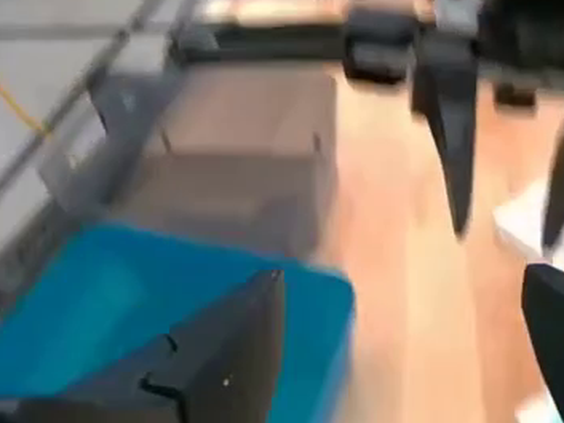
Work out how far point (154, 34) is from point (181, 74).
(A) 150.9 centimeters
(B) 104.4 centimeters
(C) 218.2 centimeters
C
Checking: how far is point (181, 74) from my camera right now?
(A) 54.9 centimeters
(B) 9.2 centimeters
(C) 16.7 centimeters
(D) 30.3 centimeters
A
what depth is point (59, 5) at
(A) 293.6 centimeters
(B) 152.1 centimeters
A
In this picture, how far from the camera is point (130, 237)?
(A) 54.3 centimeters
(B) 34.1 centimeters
B
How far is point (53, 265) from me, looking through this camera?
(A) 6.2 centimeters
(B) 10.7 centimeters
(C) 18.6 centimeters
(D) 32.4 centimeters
D
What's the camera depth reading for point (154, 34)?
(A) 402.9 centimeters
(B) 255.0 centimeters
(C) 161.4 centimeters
B
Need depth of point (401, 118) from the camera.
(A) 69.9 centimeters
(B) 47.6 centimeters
B
